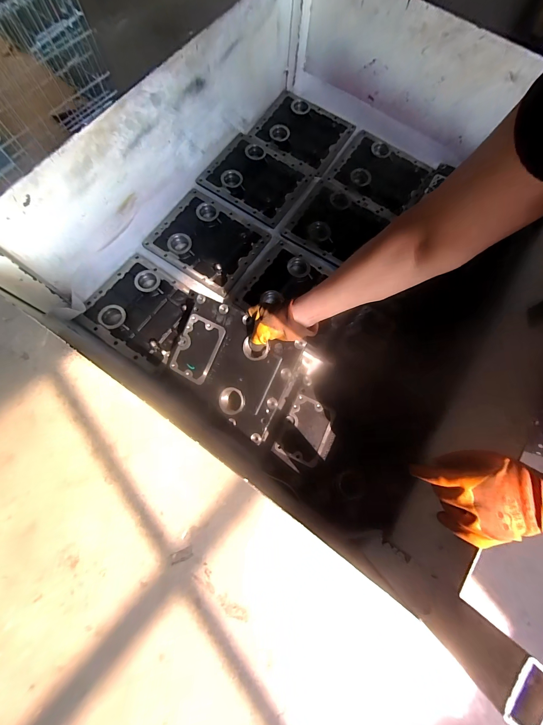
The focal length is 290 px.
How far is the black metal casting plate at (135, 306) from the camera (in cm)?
65.2
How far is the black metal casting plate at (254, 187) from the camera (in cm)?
77.1
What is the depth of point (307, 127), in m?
0.815
